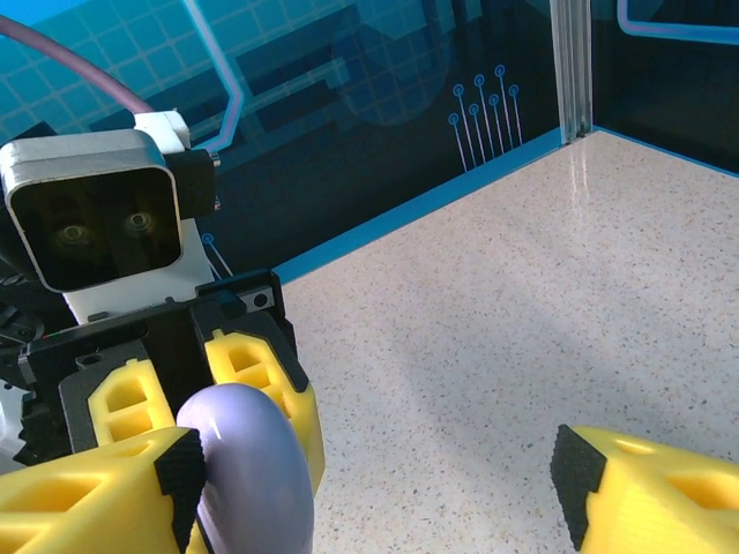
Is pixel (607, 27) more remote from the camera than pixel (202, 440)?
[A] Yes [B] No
A
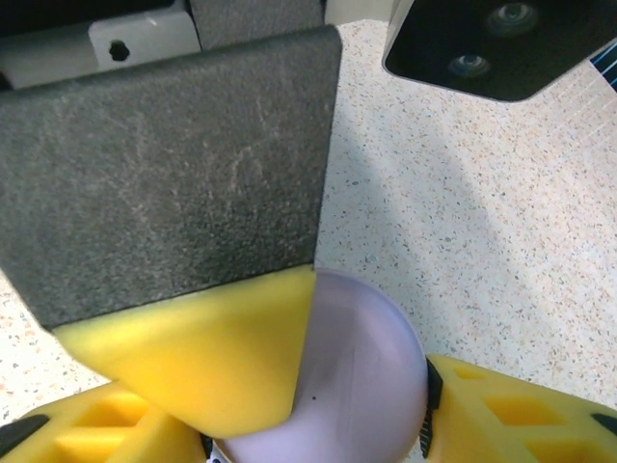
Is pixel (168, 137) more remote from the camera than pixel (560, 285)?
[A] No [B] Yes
A
